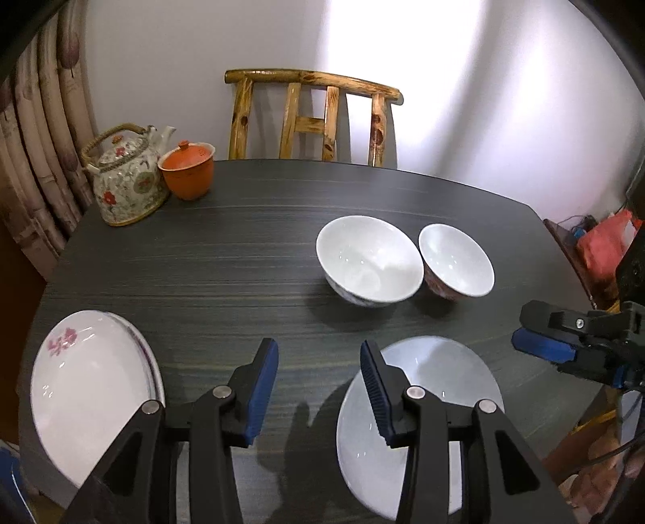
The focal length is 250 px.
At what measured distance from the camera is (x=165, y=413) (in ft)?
0.212

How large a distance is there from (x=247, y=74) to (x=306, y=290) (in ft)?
1.662

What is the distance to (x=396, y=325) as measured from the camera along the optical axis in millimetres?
256

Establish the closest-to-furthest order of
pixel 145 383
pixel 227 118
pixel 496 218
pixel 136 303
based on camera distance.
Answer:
pixel 145 383, pixel 136 303, pixel 496 218, pixel 227 118

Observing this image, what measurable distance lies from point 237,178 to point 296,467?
41.0 cm

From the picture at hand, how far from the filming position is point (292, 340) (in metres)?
0.231

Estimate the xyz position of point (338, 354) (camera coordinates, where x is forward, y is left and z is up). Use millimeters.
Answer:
(229, -19, -72)

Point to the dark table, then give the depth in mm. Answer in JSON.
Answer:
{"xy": [242, 250], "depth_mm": 289}

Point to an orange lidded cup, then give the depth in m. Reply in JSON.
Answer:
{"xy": [187, 169], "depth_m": 0.275}

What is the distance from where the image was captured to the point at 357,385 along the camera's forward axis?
0.159m

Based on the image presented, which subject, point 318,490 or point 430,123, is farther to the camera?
point 430,123

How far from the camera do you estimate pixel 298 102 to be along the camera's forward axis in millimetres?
469

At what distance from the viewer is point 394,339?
246 mm

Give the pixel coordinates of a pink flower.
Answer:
(69, 336)

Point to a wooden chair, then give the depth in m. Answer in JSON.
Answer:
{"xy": [310, 117], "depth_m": 0.516}

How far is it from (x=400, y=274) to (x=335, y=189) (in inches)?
8.08

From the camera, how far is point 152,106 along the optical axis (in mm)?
432

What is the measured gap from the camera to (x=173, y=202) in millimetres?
328

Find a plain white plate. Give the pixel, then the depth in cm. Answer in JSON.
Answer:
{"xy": [461, 373], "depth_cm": 18.3}

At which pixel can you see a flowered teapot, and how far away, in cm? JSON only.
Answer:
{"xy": [125, 177], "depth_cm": 24.3}

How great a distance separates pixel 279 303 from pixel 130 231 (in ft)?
0.843

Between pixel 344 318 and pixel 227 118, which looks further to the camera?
pixel 227 118

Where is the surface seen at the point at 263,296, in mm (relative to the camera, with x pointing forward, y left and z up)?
(256, 57, -19)
